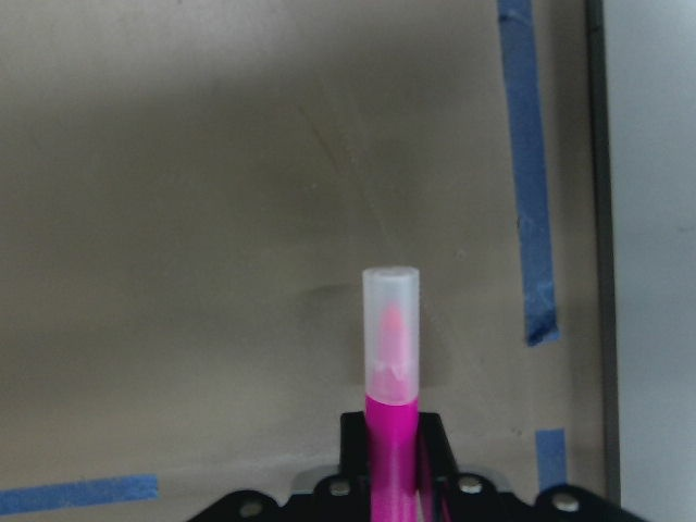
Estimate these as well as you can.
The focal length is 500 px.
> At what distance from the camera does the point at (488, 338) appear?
0.161 m
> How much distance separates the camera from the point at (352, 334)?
0.162 m
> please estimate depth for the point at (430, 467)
0.126 m
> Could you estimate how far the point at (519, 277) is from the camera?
0.158 m
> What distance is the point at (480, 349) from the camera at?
0.162 m
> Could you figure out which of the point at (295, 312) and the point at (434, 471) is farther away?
the point at (295, 312)
